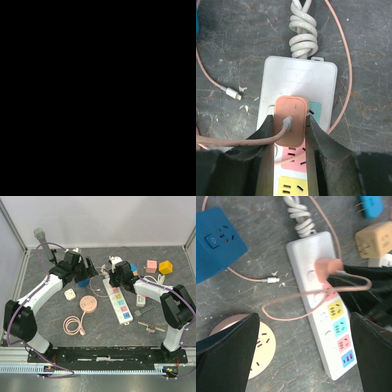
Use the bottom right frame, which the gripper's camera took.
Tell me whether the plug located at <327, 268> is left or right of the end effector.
Confirmed: right.
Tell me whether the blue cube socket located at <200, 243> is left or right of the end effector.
Confirmed: left.
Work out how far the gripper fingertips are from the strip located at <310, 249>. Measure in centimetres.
About 17.1 centimetres.
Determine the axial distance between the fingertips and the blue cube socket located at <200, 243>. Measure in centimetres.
Looks like 6.8 centimetres.
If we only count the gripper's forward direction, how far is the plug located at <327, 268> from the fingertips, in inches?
About 4.8 inches.
